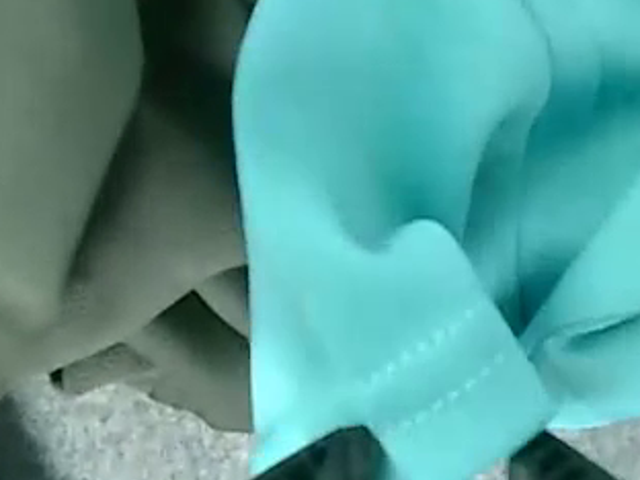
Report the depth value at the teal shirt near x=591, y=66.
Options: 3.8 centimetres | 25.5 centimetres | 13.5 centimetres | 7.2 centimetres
13.5 centimetres
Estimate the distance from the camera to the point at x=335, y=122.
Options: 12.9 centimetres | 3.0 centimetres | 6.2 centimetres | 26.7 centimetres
12.9 centimetres
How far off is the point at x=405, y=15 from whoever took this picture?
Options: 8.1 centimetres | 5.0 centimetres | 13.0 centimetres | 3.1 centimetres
13.0 centimetres
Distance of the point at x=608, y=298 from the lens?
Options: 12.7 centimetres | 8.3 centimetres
12.7 centimetres
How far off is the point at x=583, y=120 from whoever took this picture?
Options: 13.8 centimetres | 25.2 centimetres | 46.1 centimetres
13.8 centimetres
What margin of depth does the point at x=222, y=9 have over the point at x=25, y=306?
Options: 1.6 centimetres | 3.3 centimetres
3.3 centimetres
